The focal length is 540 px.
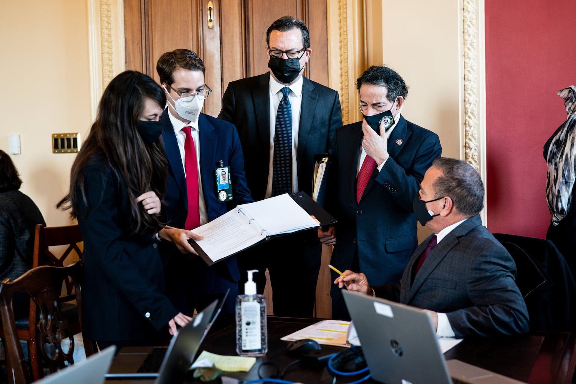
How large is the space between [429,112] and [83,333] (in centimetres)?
208

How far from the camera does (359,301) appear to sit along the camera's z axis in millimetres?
1087

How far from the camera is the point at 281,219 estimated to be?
1987mm

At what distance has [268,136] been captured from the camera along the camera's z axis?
8.33ft

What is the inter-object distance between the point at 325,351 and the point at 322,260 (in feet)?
6.91

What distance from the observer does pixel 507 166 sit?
2.86 metres

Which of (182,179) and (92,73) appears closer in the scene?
(182,179)

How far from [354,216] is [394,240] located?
0.20 meters

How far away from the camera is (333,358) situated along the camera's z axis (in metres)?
1.26

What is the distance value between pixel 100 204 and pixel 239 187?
79 centimetres

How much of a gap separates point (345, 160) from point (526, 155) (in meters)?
1.08

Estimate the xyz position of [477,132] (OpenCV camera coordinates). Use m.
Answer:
(1.01, -0.32, 2.87)

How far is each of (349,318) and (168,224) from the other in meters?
0.83

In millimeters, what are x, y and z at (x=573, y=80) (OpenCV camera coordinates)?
(1424, -559, 2691)

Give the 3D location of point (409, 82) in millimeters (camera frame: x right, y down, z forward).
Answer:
(667, -602, 2969)

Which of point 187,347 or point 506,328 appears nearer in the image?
point 187,347

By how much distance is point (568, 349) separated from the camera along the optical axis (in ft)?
4.36

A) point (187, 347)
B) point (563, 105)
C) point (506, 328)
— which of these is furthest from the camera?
point (563, 105)

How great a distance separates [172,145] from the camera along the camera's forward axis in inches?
84.3

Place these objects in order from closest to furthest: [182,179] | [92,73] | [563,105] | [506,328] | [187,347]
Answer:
[187,347] < [506,328] < [182,179] < [563,105] < [92,73]

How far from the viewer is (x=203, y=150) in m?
2.18

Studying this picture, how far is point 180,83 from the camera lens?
2180 millimetres

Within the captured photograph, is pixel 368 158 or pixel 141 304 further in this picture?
pixel 368 158
